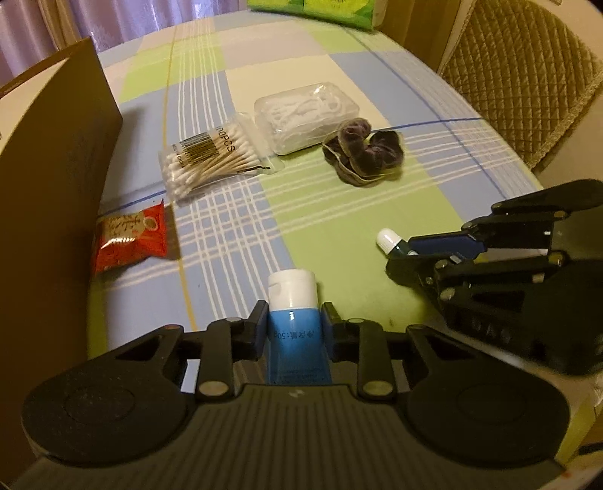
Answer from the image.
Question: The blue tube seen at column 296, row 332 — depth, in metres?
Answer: 0.128 metres

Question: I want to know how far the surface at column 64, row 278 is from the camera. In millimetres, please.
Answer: 131 millimetres

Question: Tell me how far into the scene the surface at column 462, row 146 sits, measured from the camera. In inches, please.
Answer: 10.2 inches

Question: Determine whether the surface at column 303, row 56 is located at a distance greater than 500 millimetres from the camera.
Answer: no

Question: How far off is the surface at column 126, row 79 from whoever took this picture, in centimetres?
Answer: 30.3 centimetres

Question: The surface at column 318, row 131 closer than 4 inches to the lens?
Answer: no

